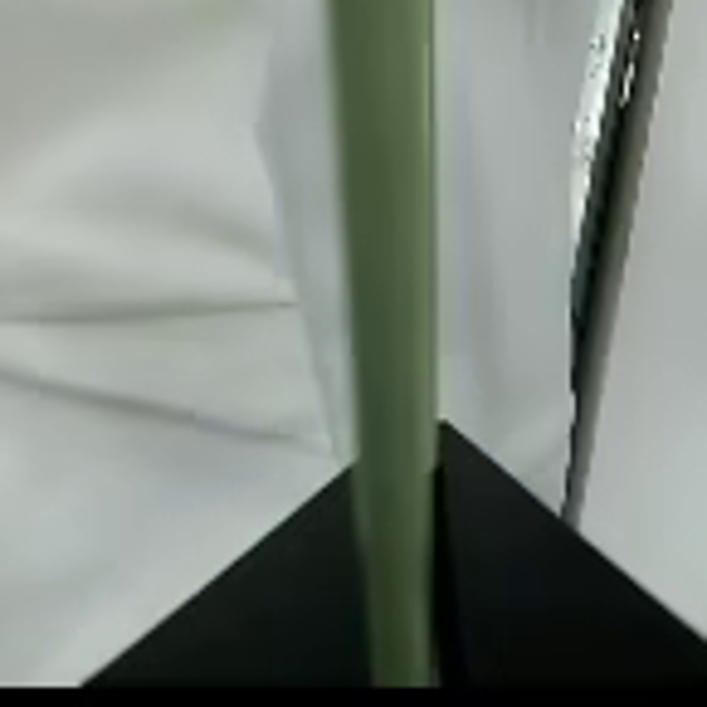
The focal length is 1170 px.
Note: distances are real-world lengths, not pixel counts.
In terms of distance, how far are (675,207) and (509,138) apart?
52 mm

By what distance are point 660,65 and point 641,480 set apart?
0.12 metres

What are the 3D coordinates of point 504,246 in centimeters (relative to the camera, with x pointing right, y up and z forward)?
(4.2, 3.0, 32.1)

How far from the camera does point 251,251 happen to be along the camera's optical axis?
29.6 cm

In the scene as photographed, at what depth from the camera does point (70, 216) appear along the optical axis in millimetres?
280

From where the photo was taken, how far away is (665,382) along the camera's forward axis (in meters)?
0.33

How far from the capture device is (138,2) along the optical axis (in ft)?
0.95

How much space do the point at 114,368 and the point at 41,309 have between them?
22mm

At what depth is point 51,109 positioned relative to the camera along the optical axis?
281 mm

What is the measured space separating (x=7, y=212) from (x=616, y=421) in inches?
6.65

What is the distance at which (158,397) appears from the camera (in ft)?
0.93

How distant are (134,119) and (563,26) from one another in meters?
0.13

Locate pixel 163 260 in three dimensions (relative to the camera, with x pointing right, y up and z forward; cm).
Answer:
(-4.6, 2.3, 28.6)

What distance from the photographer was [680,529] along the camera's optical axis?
32.5 centimetres

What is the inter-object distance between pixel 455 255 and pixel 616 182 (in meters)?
0.05

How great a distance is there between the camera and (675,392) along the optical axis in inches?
12.88

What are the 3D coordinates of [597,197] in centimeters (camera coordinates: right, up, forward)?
(6.9, 4.4, 32.8)

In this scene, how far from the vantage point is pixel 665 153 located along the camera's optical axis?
1.083 feet
